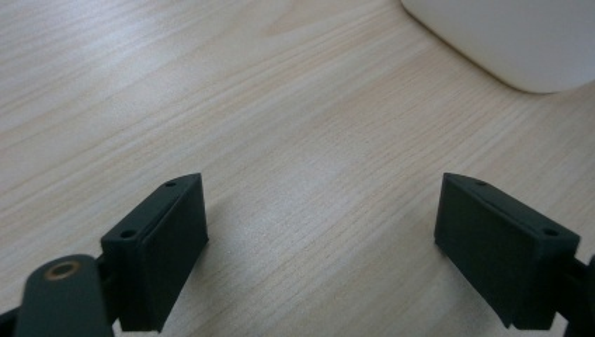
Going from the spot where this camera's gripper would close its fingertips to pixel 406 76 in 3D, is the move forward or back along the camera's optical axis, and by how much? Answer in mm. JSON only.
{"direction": "forward", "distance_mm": 24}

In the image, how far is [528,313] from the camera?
63mm

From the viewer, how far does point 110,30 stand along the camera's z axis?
0.149 meters

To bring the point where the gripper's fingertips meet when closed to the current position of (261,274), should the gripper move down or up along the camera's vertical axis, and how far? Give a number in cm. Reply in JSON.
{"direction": "down", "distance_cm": 2.7}

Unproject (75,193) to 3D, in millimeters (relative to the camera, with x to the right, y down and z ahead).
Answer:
(-81, 9, 110)

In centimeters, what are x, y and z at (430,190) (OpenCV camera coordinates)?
(4.9, 0.8, 11.2)

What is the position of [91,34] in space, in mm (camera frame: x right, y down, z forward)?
(-101, -66, 148)

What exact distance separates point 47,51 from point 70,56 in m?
0.013

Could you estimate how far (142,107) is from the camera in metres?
0.127

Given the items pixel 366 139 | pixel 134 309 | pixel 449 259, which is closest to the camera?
pixel 134 309

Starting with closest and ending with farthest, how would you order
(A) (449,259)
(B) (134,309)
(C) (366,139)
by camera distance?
(B) (134,309), (A) (449,259), (C) (366,139)

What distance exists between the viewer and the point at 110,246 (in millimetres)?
59

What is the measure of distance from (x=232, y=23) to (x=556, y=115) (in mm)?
153

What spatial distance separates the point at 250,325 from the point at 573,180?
12.8 cm

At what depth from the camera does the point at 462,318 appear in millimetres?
92

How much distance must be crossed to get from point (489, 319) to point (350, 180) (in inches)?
2.40

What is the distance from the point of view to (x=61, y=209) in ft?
0.351

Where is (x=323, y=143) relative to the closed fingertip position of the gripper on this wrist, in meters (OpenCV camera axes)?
(0.001, -0.017, 0.007)

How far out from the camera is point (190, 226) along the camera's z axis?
7.9 cm

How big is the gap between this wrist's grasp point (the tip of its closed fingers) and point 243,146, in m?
0.035

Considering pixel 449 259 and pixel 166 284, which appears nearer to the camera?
pixel 166 284

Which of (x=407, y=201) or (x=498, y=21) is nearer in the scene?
(x=407, y=201)

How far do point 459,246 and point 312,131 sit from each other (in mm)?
67

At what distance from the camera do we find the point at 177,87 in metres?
0.133

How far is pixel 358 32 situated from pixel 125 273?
141mm

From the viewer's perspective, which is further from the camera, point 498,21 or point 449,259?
point 498,21

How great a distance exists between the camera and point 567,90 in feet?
0.441
